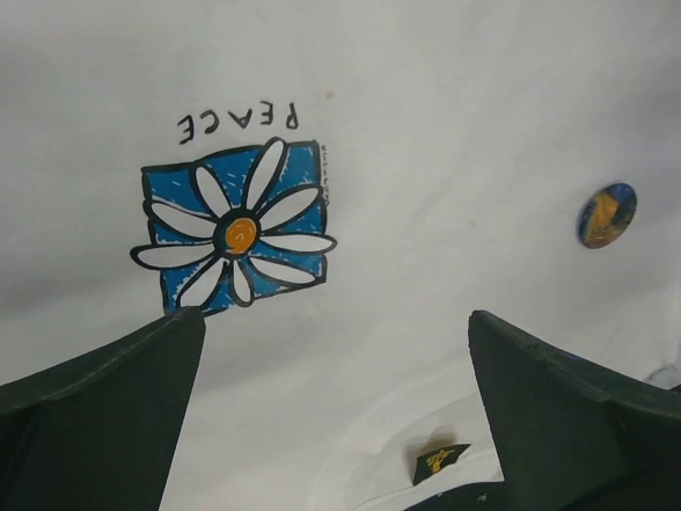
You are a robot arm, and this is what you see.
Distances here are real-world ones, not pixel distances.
Can you estimate how far the spot at pixel <454, 249> is from the spot at pixel <675, 66>?

16.9 centimeters

What's the camera depth reading for the spot at pixel <248, 349>?

21.4 centimeters

The spot at pixel <520, 509> and the spot at pixel <149, 153>: which of them is farther from the lens?

The spot at pixel <149, 153>

Estimate the real-world distance between the spot at pixel <149, 153> and the spot at pixel <243, 169>.

3.5 centimeters

Please tell me the depth of the spot at pixel <675, 66> as seen from the camera.

26.1 centimeters

Which object, the spot at pixel <447, 292> or the spot at pixel <243, 169>, has more distance to the camera?

The spot at pixel <447, 292>

How much distance separates the camera from the spot at pixel <454, 249>?

24.3 centimeters

